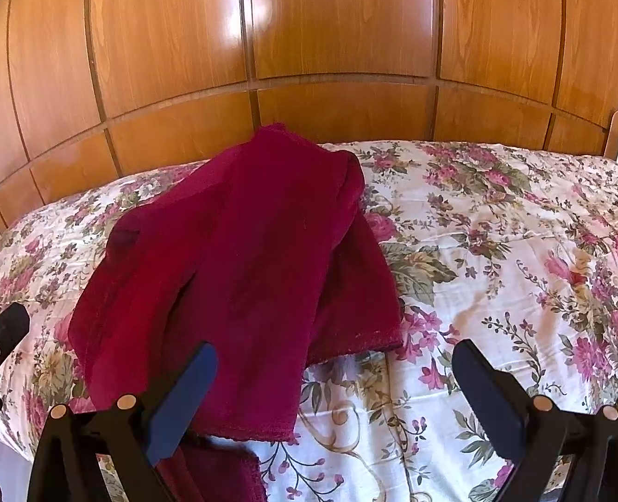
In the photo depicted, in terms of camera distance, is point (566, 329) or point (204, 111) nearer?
point (566, 329)

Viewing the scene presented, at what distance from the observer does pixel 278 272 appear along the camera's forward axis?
0.244 meters

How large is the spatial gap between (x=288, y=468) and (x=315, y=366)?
85 mm

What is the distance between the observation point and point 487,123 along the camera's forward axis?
553 mm

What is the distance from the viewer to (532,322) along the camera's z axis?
0.206 meters

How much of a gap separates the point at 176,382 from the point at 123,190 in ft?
1.883

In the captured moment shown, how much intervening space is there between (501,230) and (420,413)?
0.260 meters

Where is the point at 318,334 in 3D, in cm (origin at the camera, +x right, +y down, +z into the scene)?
(0.7, 6.3, 21.2)

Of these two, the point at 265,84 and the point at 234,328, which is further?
the point at 265,84

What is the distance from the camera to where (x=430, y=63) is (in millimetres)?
477

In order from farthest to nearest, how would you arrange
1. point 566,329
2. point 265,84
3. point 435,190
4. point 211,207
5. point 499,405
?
point 265,84 > point 435,190 > point 211,207 > point 566,329 > point 499,405

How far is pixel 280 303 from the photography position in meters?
0.221

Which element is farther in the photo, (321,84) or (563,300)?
(321,84)

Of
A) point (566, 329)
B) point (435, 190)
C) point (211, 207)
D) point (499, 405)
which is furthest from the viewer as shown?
point (435, 190)

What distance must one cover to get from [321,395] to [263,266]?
119mm

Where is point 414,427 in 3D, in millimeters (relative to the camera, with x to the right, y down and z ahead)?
(74, 127, 167)

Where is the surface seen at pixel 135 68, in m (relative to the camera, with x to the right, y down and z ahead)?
(-0.404, -0.417, 0.462)

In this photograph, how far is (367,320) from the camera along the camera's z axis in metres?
0.220

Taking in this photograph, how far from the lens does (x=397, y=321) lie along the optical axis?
218mm

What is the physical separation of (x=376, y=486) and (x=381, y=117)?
63.9 cm

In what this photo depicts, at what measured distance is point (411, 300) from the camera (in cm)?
24.3

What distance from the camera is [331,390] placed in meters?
0.198

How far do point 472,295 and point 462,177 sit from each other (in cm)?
26.4
